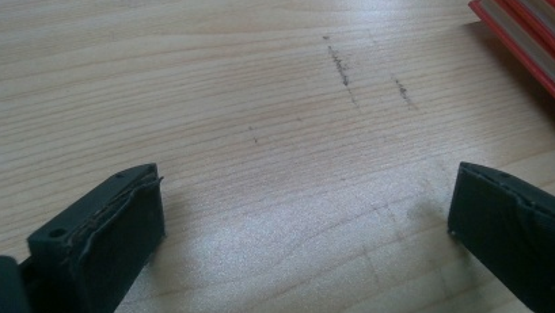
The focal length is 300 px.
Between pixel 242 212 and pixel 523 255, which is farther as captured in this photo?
pixel 242 212

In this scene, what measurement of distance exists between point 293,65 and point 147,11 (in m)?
0.080

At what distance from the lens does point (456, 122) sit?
115 mm

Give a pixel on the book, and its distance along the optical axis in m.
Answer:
[528, 41], 0.113 m

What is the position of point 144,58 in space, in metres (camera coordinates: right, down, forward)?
(-0.059, -0.043, 0.130)

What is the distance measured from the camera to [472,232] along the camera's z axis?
78mm

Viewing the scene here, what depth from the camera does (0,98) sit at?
0.120 metres

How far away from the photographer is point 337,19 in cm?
14.1

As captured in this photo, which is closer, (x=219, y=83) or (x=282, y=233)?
(x=282, y=233)

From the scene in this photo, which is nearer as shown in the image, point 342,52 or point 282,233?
point 282,233

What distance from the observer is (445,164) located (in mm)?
107

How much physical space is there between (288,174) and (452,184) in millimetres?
58

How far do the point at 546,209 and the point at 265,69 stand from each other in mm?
102

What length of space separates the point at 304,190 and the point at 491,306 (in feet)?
0.212

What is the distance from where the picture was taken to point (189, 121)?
0.115 metres

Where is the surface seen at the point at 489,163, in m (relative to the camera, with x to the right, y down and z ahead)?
(0.077, 0.002, 0.107)

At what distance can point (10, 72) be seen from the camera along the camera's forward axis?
0.416ft

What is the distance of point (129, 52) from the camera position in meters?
0.131
